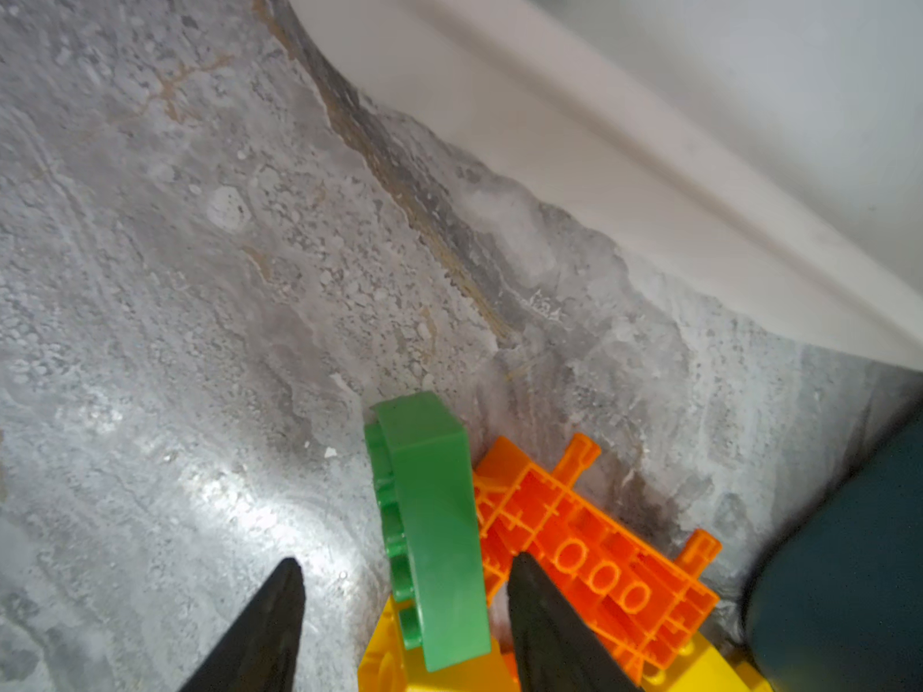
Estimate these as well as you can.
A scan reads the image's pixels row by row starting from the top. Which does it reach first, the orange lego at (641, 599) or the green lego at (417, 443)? The green lego.
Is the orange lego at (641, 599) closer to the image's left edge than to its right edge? No.
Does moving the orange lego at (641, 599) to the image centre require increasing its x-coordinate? No.
